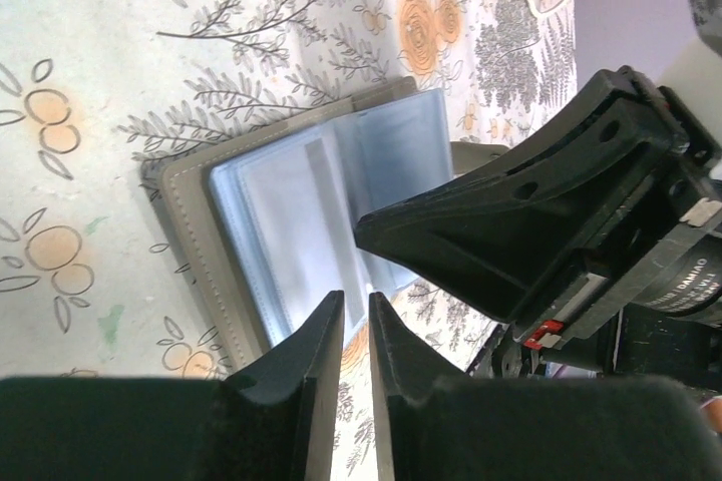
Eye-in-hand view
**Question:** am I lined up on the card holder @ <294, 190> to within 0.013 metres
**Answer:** Nope.

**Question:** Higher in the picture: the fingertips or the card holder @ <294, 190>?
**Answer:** The card holder @ <294, 190>.

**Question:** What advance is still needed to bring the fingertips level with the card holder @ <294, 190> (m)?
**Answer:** Roughly 0.038 metres.

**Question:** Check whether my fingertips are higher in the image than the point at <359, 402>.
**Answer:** Yep.

